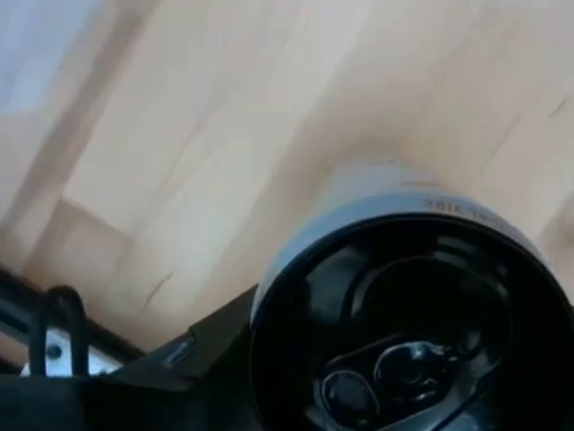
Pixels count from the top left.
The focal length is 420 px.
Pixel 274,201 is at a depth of 23.4 cm.
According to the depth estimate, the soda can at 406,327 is 7.4 cm from the camera.
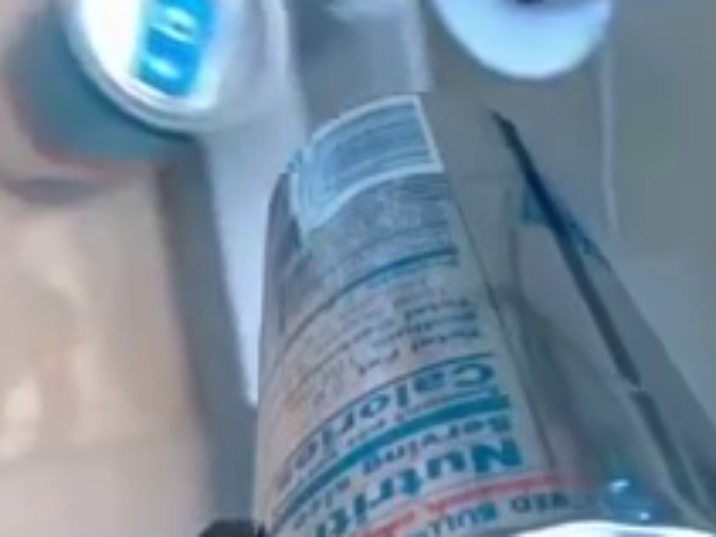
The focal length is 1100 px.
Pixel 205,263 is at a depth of 40.4 cm.
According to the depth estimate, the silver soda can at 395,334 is 11.9 cm from the camera.
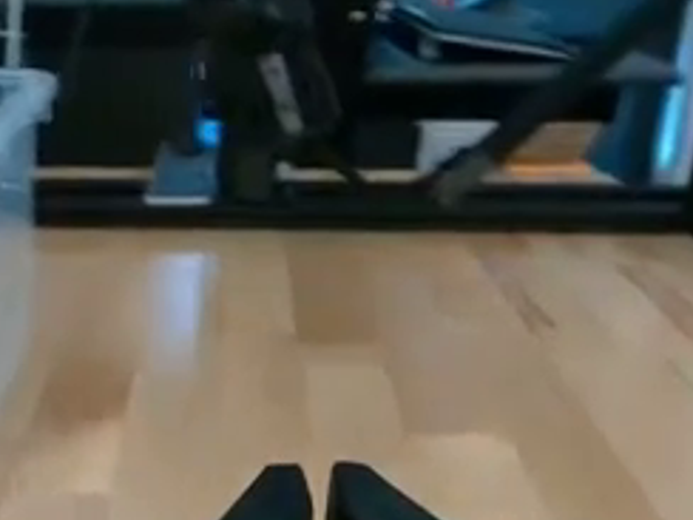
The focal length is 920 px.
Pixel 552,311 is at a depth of 60.6 cm.
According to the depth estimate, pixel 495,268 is 67.2 cm from the camera.
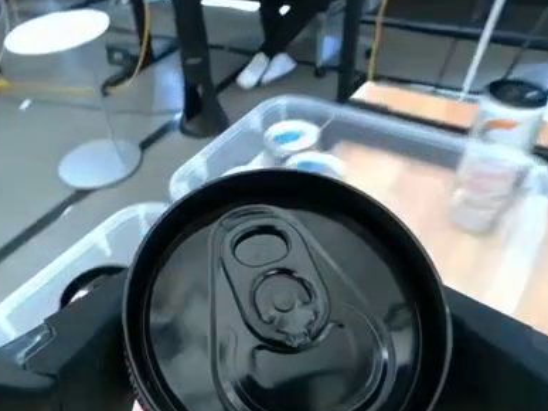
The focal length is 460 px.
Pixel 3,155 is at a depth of 240.9 cm.
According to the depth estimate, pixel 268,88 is 284.2 cm from the camera.
